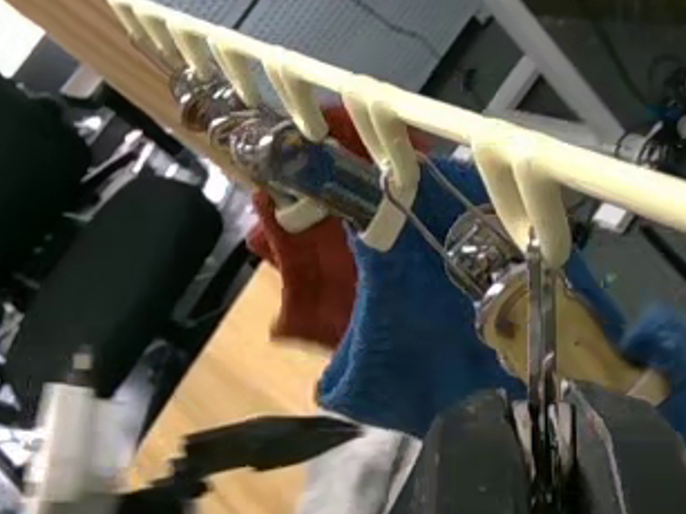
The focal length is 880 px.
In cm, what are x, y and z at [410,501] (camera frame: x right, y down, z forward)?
(0.6, 2.2, 7.8)

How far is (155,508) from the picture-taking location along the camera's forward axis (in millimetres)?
306

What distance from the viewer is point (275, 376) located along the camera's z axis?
648mm

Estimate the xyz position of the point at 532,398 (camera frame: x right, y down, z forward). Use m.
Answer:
(0.021, 0.016, 0.095)

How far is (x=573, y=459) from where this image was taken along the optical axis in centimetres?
8.7

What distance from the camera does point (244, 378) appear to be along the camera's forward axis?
67.4 centimetres

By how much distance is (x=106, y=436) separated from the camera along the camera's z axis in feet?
0.895

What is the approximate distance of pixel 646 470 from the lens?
0.073m

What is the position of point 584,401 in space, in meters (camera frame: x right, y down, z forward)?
(0.025, 0.015, 0.088)

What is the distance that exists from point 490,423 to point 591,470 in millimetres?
11

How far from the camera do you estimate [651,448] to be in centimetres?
7.6

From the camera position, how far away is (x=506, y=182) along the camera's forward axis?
0.376 ft

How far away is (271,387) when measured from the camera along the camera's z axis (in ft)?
2.114
